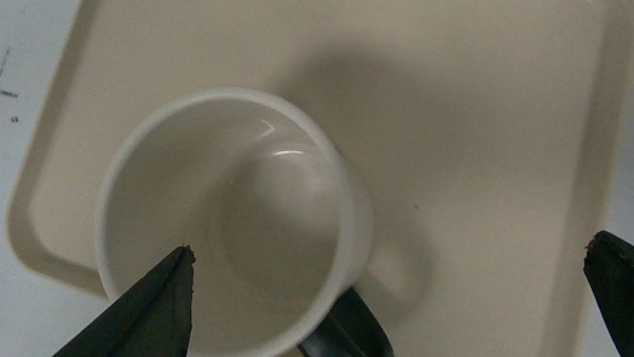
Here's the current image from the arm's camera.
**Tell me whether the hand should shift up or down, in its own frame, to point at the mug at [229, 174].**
down

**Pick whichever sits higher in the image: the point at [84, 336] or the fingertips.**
the fingertips

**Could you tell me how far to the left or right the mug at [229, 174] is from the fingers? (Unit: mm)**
left by 61

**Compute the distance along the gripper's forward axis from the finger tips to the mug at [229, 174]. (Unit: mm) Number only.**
132

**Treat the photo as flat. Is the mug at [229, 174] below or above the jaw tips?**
above

